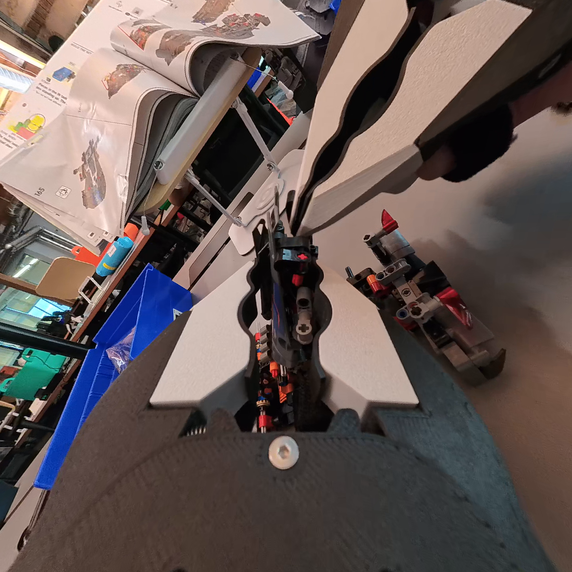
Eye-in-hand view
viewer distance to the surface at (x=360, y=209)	27.4 cm
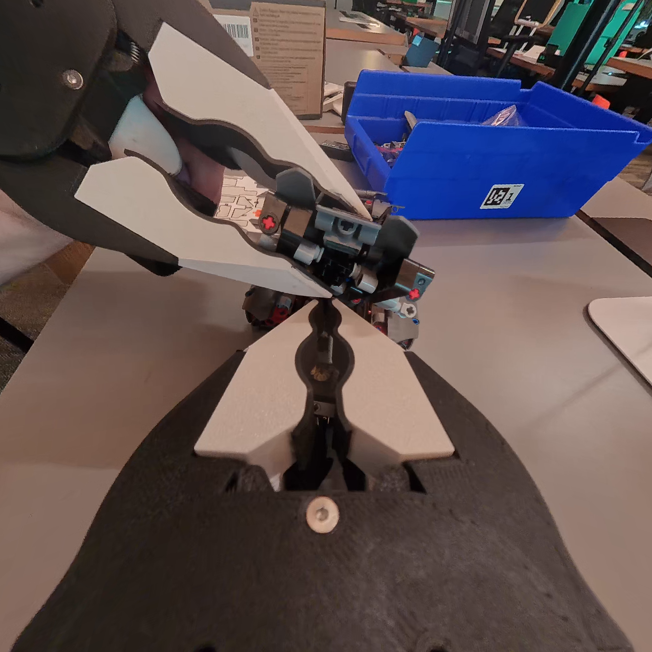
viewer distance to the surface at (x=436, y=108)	41.2 cm
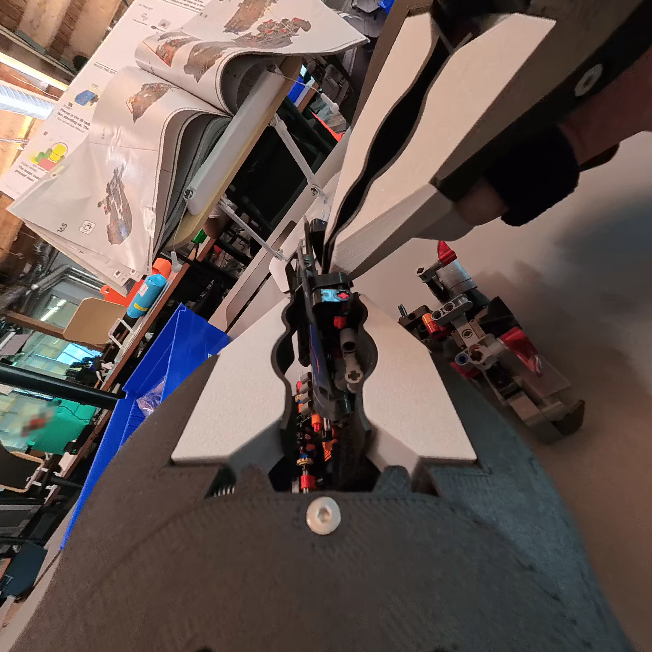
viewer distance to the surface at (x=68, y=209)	34.5 cm
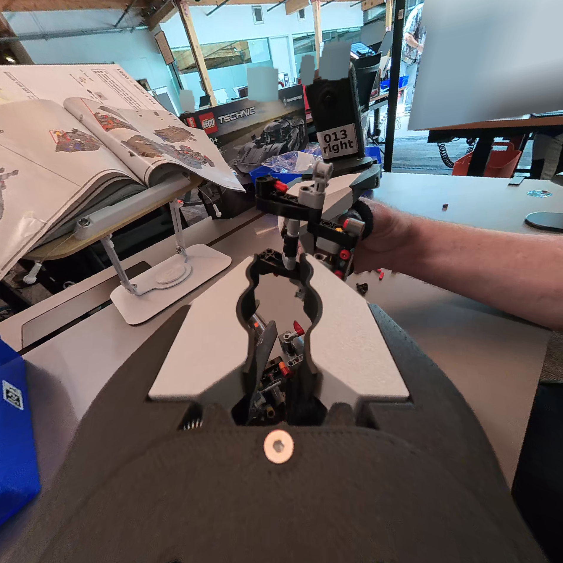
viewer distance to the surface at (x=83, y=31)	495.2 cm
